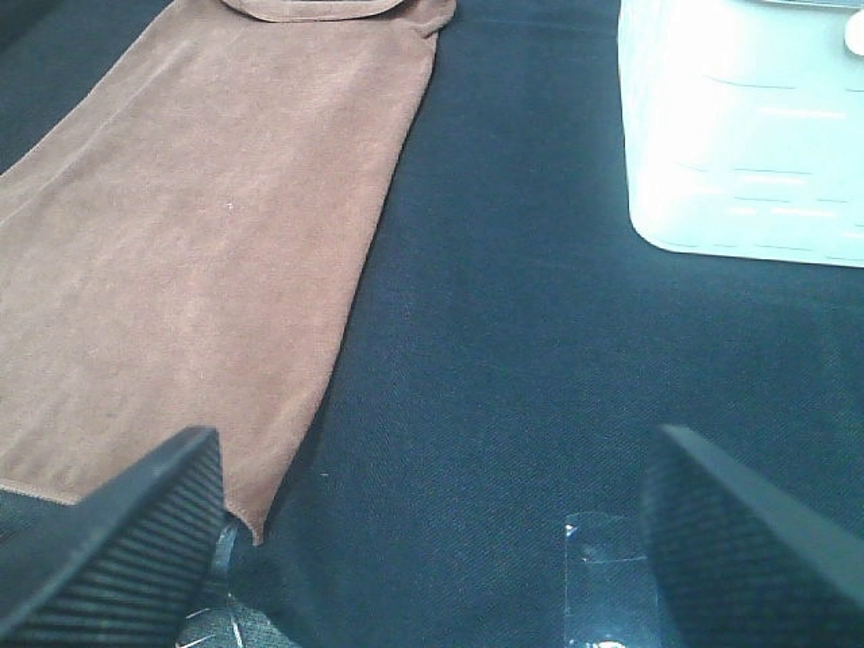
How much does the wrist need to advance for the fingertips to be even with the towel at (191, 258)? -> 35.3 cm
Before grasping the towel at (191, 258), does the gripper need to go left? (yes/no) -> yes
